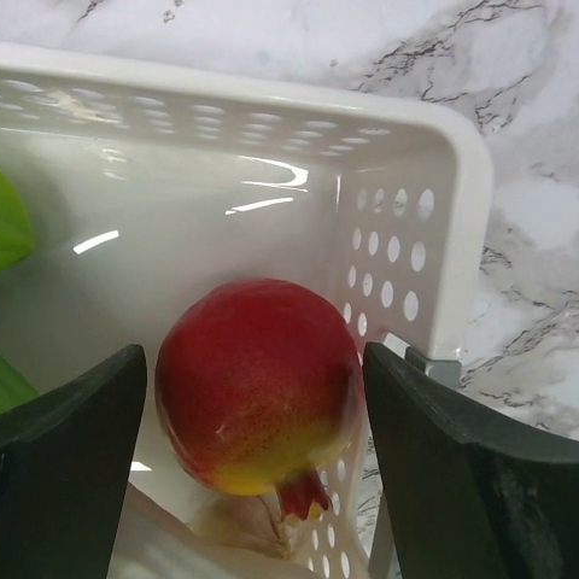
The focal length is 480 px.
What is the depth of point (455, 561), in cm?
7.9
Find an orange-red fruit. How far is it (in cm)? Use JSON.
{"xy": [259, 382], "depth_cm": 13.5}
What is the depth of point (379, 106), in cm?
11.3
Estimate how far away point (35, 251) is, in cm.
18.6
